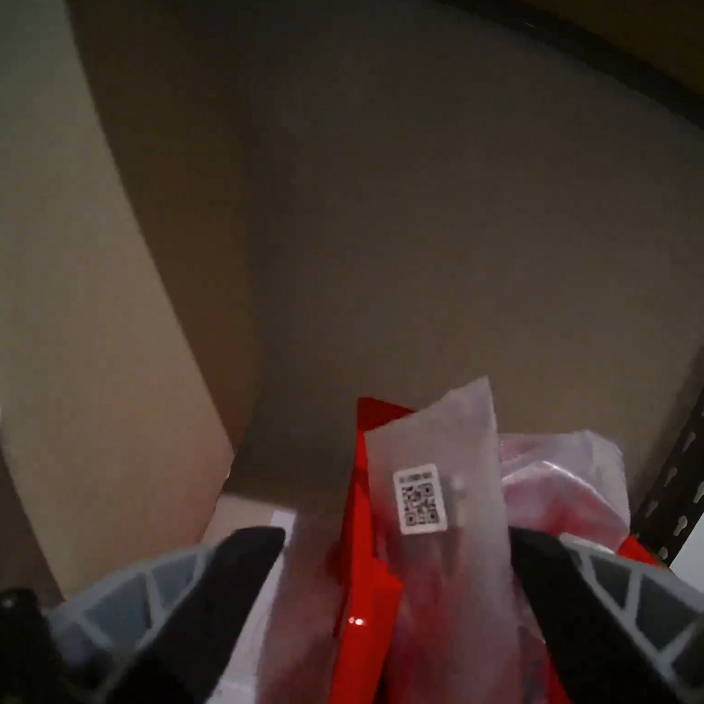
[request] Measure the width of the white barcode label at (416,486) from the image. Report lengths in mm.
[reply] 12 millimeters
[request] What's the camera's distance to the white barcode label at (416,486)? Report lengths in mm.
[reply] 107 millimeters
